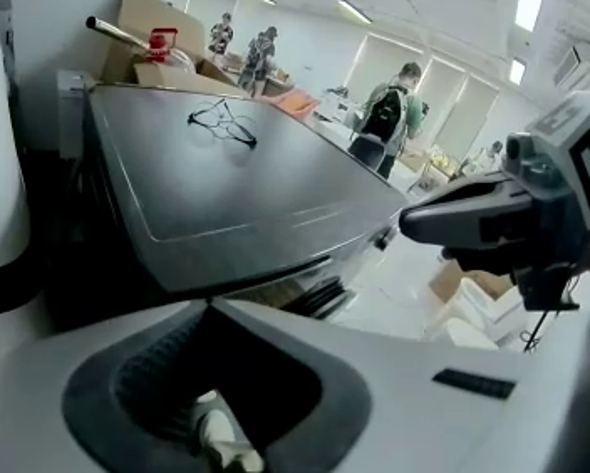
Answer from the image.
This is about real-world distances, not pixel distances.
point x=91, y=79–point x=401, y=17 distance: 527.8 cm.
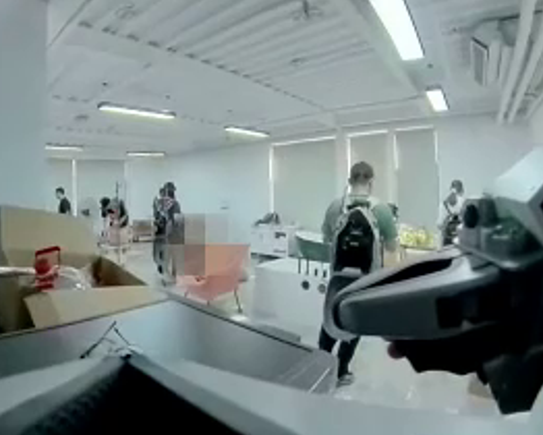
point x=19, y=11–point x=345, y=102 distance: 468.7 cm.
